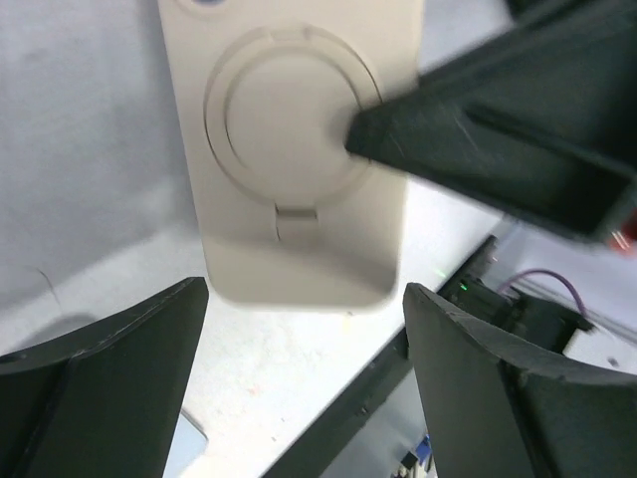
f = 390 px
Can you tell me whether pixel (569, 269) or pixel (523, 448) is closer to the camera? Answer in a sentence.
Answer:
Of pixel (569, 269) and pixel (523, 448), the one in front from the camera's view is pixel (523, 448).
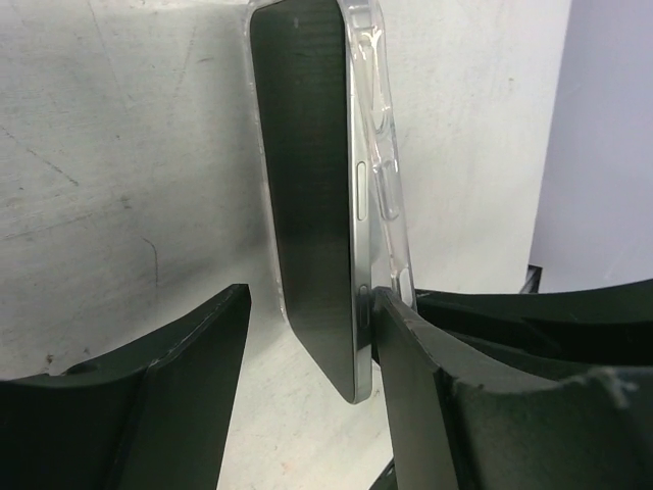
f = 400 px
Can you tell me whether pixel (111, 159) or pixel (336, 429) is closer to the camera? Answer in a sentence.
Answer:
Of pixel (111, 159) and pixel (336, 429), the one in front from the camera's view is pixel (111, 159).
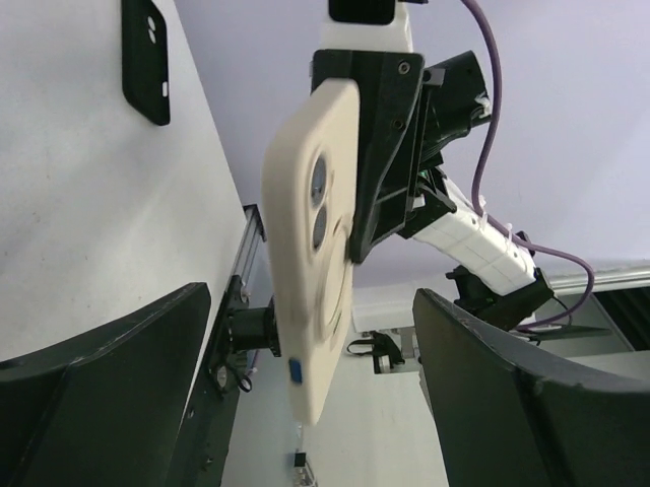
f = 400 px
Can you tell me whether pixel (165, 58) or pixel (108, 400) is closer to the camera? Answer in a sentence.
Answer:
Of pixel (165, 58) and pixel (108, 400), the one in front from the camera's view is pixel (108, 400).
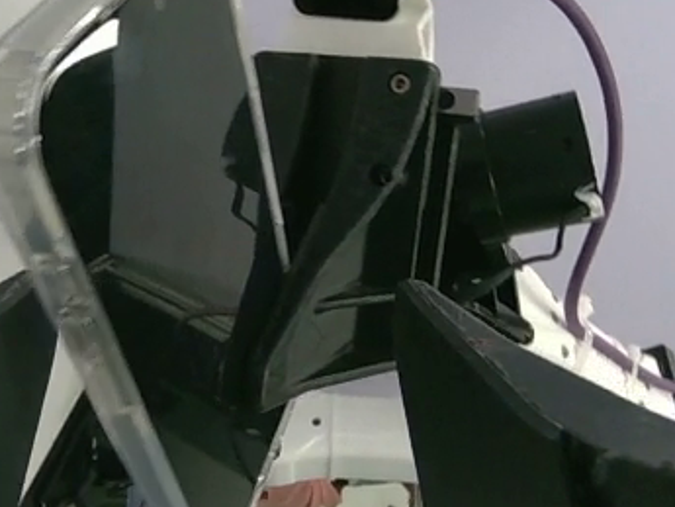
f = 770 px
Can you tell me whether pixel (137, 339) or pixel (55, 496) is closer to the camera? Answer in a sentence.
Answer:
Of pixel (137, 339) and pixel (55, 496), the one in front from the camera's view is pixel (137, 339).
